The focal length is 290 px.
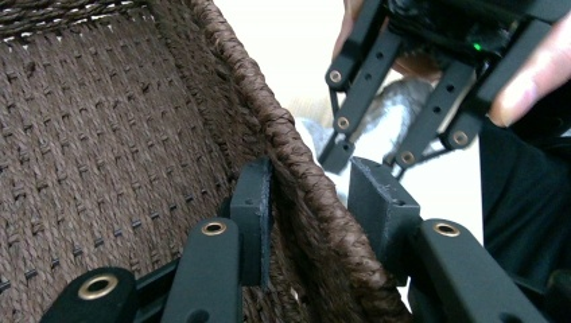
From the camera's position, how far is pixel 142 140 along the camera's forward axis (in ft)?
0.713

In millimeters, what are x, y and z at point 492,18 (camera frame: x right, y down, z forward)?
(75, -52, 105)

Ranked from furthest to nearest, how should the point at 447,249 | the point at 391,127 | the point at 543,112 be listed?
the point at 543,112
the point at 391,127
the point at 447,249

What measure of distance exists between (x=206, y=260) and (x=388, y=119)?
10.9 cm

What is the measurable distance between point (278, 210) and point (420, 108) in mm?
81

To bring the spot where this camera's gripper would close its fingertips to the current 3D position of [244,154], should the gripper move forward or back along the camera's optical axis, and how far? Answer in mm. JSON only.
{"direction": "forward", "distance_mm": 51}

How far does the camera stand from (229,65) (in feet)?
0.377

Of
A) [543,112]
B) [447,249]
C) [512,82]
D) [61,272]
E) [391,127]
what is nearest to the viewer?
[447,249]

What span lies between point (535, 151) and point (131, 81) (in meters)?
0.443

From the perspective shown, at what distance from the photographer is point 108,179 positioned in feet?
0.664

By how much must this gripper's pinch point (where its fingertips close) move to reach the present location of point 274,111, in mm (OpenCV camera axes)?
(-13, -24, -17)

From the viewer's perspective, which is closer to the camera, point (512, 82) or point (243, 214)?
point (243, 214)

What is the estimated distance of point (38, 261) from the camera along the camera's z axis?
0.174 metres

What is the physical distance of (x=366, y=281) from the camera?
72 mm

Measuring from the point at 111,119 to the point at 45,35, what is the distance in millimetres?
104

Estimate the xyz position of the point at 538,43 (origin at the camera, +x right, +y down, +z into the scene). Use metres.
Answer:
(0.091, -0.043, 0.105)

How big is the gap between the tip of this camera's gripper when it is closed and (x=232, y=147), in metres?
0.083

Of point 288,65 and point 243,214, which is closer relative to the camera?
point 243,214

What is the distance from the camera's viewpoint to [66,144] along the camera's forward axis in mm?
209

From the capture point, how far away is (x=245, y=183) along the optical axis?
8.8 centimetres

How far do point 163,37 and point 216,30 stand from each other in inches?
6.09

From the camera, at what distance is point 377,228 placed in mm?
82

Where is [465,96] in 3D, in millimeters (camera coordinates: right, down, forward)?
(74, -27, 119)

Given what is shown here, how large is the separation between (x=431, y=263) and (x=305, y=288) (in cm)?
7.7

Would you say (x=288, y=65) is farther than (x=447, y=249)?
Yes

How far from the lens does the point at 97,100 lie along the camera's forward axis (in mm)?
227

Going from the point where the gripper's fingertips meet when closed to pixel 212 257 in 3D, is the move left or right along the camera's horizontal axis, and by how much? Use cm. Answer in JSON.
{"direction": "left", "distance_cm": 2.4}
